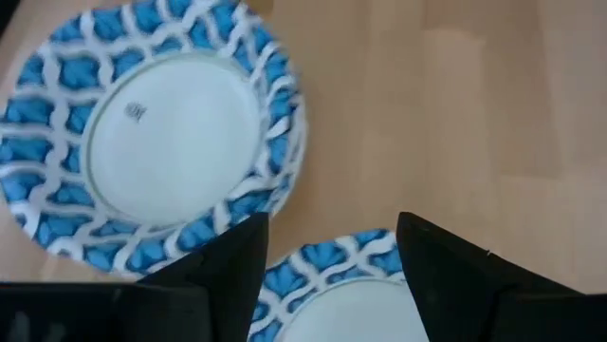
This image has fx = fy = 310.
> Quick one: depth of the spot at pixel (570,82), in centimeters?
25.5 cm
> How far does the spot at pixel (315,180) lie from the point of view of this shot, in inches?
9.7 in
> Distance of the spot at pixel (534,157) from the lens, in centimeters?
23.5 cm
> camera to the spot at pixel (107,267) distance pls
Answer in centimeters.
17.5 cm
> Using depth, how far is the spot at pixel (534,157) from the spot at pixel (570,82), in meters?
0.081 m
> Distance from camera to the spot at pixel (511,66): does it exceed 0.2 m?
yes
